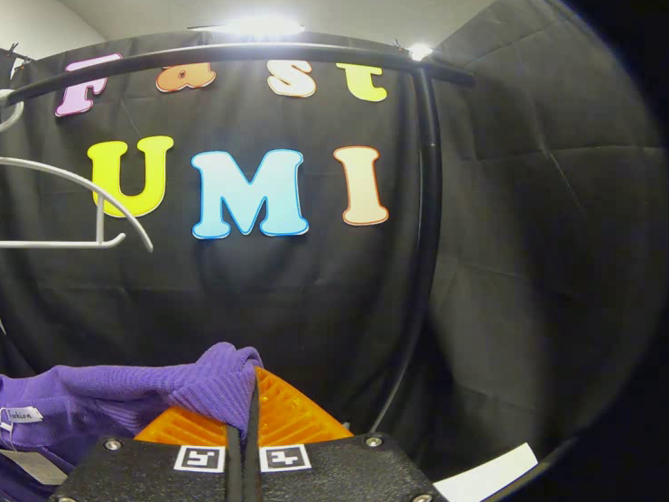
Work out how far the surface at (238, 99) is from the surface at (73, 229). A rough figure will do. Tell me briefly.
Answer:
Straight line: 86 cm.
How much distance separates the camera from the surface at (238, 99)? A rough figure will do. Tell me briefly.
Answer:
About 93 cm from the camera.
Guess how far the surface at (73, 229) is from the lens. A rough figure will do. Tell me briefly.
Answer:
Around 73 cm.
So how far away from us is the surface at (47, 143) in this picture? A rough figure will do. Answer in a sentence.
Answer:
That's 65 cm.
